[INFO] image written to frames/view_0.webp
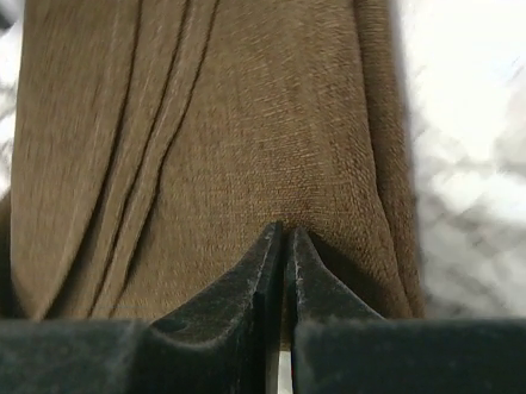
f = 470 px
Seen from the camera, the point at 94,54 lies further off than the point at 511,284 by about 0.073 m.
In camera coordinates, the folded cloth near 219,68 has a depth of 0.165 m.
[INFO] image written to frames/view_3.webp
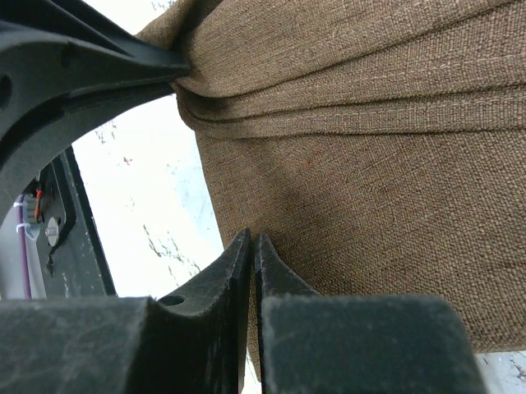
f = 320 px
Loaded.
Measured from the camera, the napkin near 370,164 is 0.117 m away.
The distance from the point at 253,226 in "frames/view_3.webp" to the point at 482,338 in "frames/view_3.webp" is 0.096 m.
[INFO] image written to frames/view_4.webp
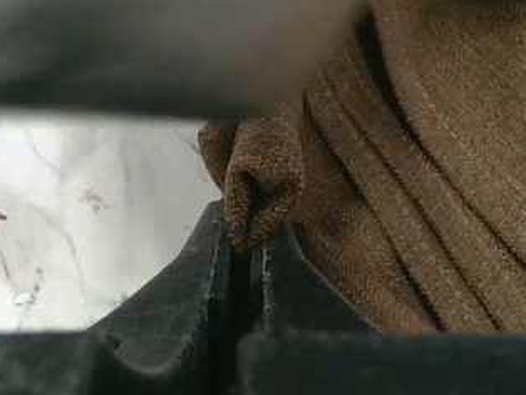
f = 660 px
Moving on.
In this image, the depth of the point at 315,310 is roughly 0.087 m.
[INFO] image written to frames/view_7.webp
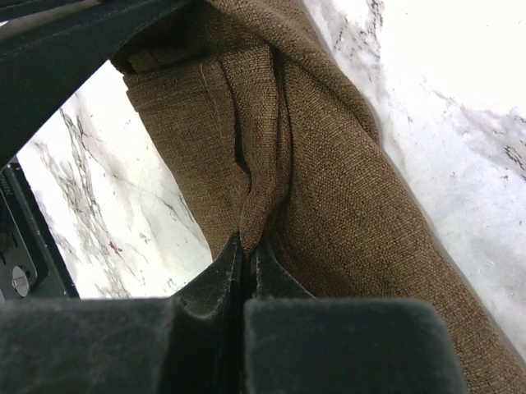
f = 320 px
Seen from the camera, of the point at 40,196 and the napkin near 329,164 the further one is the point at 40,196.
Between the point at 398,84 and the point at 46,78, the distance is 0.108 m.
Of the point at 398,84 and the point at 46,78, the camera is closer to the point at 46,78.
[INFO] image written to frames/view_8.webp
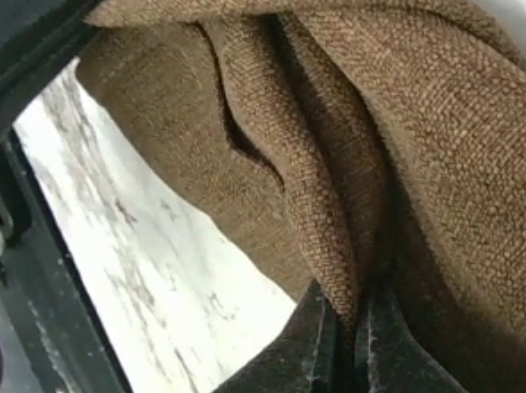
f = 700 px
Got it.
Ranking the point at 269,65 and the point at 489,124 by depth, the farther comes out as the point at 269,65.
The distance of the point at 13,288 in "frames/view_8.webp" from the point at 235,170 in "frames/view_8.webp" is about 0.307 m.
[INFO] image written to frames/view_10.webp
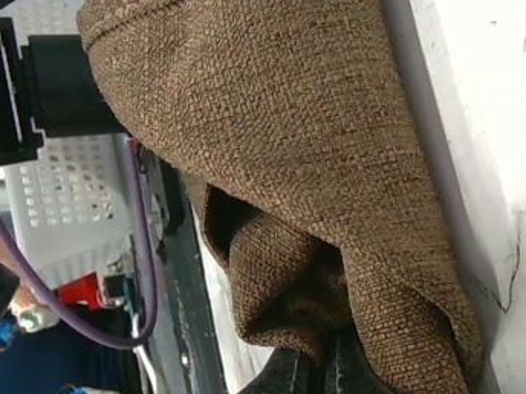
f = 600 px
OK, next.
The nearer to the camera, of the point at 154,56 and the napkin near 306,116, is the napkin near 306,116.
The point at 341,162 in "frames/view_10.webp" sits 0.106 m from the camera.
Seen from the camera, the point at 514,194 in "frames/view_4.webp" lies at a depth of 0.159 m.
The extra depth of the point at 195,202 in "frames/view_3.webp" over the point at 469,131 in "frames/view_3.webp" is 0.095 m.
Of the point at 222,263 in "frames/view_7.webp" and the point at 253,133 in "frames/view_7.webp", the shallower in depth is the point at 222,263 in "frames/view_7.webp".
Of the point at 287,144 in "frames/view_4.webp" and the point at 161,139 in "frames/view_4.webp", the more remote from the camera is the point at 161,139 in "frames/view_4.webp".
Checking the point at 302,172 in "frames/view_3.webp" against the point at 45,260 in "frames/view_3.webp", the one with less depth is the point at 302,172 in "frames/view_3.webp".
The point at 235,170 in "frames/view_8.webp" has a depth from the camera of 0.152 m.
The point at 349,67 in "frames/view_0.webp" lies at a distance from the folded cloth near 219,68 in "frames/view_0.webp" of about 0.051 m.
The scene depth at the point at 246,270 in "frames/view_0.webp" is 0.106 m.
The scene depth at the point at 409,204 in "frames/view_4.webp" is 0.163 m.
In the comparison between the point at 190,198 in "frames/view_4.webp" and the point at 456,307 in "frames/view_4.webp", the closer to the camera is the point at 456,307 in "frames/view_4.webp".
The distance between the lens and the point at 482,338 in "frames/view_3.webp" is 0.094 m.
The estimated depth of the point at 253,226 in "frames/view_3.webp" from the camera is 0.153 m.
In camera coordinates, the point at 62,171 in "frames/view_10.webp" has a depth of 0.642 m.
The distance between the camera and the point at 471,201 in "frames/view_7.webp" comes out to 0.110 m.
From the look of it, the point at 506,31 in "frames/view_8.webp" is 0.111 m from the camera.
